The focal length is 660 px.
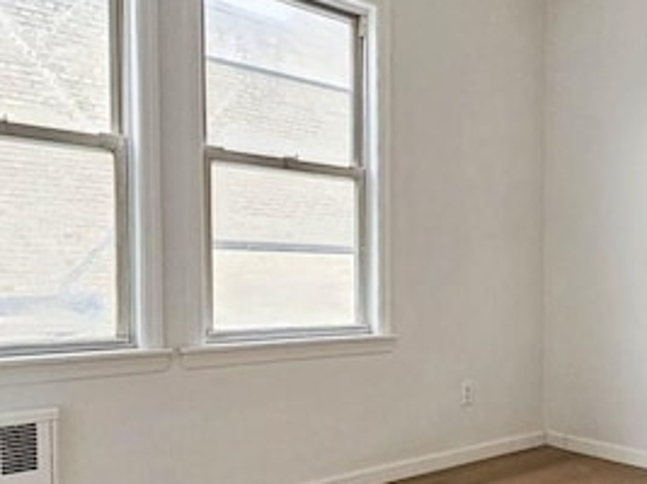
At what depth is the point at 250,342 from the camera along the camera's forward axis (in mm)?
2918

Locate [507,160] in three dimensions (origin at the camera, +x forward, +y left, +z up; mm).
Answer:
(3779, -1085, 464)

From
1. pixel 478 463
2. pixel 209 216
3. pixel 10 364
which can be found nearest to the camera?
pixel 10 364

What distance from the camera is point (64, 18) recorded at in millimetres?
2705

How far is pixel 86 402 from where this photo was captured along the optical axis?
2569mm

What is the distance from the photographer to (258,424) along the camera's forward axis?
2906mm

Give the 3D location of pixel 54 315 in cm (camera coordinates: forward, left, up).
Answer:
(261, 92, -28)

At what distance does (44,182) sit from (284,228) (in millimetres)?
952

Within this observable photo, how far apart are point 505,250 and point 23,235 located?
7.82 feet

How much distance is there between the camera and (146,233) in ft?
8.89

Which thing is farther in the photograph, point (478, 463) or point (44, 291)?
point (478, 463)

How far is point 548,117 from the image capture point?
3.93m

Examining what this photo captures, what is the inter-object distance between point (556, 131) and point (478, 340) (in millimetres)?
1352

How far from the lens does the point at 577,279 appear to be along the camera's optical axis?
12.1 ft

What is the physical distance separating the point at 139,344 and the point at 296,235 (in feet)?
2.79

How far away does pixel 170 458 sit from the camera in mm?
2708

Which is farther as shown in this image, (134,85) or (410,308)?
(410,308)

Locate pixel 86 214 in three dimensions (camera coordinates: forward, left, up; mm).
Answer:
(2682, 827, 83)

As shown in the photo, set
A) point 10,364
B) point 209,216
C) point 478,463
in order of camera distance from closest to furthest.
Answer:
point 10,364, point 209,216, point 478,463

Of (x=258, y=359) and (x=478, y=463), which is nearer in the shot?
(x=258, y=359)

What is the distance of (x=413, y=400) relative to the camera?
3368 mm

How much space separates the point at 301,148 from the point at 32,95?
1.07 metres

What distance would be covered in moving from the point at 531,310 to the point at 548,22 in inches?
69.0
